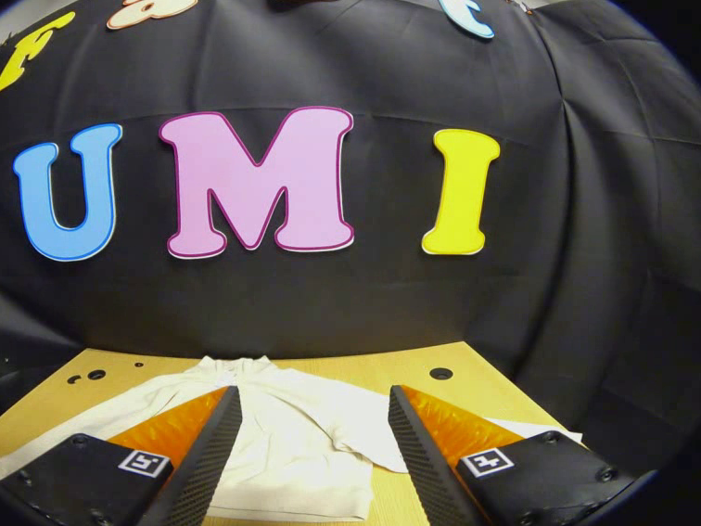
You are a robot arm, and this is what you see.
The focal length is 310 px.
Along the camera's viewing axis, the spot at pixel (264,53) is 416 millimeters out.
Comparing how far the spot at pixel (488,148) and the spot at pixel (349,481) are from the camera, the farther is the spot at pixel (488,148).
The segment joining the spot at pixel (245,208) and the spot at pixel (349,481) has a length of 537 millimeters.
From the lens, the spot at pixel (346,282) is about 613 millimeters away.
